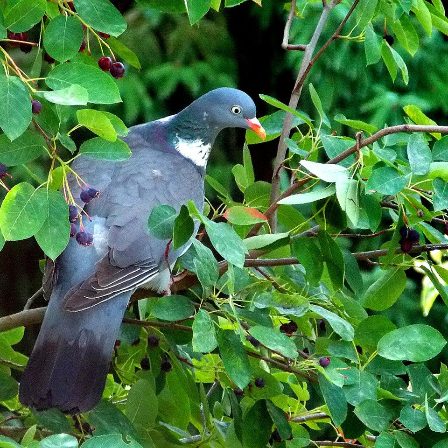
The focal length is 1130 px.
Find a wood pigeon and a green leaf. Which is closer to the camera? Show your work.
Wood pigeon: at (122, 247), depth ≈ 116.6 cm
Green leaf: at (86, 80), depth ≈ 90.5 cm
Depths: 90.5 < 116.6
Closer to the camera: green leaf
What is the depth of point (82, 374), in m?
1.078
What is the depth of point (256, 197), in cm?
116.1
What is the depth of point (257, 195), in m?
1.161
